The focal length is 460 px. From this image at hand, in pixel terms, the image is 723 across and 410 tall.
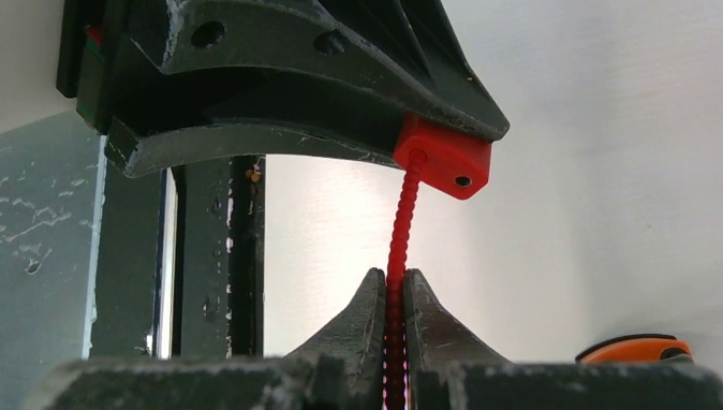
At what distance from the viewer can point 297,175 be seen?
12.47 inches

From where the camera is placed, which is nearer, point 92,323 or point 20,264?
point 92,323

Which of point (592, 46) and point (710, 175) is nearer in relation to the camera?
point (710, 175)

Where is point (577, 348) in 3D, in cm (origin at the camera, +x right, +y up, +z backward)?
(11.0, -7.3, -22.5)

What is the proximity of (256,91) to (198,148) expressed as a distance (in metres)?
0.025

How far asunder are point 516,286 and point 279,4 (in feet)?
0.638

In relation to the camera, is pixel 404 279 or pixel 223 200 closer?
pixel 404 279

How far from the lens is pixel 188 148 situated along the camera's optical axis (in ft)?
0.450

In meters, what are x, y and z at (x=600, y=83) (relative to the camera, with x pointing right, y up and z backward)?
(0.135, 0.069, -0.253)

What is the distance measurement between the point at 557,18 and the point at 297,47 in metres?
0.218

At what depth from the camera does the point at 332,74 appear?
0.129 metres

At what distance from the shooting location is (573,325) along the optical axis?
0.228m

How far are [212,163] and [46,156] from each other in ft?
0.583

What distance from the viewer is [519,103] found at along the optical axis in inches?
10.58

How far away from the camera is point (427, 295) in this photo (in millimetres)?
115

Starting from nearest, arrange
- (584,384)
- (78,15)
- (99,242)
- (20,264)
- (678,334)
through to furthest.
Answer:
(584,384), (78,15), (678,334), (99,242), (20,264)

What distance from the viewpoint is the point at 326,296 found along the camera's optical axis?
0.940 ft

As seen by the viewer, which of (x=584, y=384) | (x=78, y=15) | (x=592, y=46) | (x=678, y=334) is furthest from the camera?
(x=592, y=46)

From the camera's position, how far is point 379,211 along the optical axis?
0.287m

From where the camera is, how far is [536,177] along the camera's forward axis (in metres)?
0.254

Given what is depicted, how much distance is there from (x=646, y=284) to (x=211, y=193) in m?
0.279

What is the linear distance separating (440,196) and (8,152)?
400mm

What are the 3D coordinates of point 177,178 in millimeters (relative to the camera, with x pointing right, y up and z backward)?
(-135, 19, -353)
